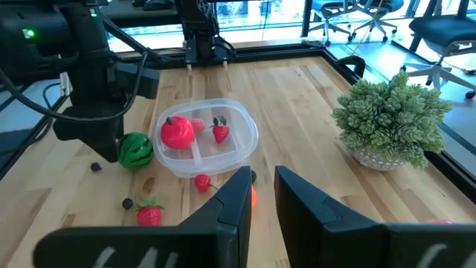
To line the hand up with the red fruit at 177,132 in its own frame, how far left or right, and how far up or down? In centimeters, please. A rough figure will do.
left: 12, down: 9

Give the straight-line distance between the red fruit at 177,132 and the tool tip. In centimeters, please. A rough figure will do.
32

